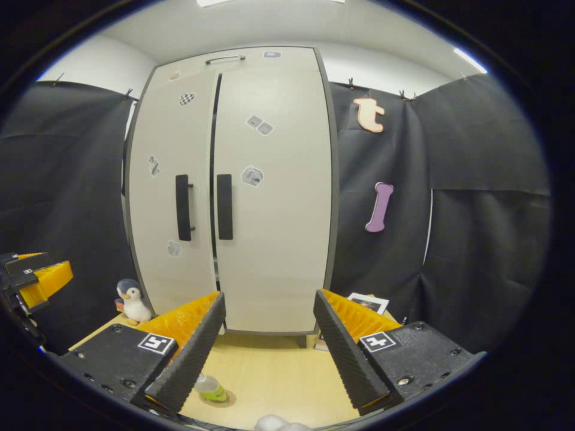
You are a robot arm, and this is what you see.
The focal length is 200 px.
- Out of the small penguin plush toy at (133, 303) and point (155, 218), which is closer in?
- Point (155, 218)
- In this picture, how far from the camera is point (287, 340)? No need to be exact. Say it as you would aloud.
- Twenty-two inches
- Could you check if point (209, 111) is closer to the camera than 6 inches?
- No
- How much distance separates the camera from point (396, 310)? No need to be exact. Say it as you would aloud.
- Forty-two inches
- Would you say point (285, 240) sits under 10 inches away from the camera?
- No
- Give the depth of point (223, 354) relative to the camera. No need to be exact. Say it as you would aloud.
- Nineteen inches
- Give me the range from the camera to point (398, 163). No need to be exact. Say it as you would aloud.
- Thirty-seven inches
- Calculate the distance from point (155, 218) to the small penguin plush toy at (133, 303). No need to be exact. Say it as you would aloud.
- Nineteen inches
